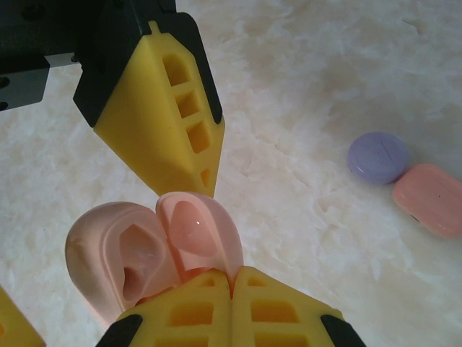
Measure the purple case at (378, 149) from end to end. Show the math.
Actual size ≈ 4.8 cm
Edge pixels: (378, 131), (378, 184)
Apparent size = 184 - 131 = 53 px
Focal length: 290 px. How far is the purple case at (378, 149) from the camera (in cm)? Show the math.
Distance = focal length × actual size / apparent size = 290 × 4.8 / 53 = 26.3 cm
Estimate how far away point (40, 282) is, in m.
0.34
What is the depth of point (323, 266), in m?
0.25
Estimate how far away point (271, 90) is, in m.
0.33
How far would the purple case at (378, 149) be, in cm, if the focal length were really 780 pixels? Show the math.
Distance = focal length × actual size / apparent size = 780 × 4.8 / 53 = 70.6 cm
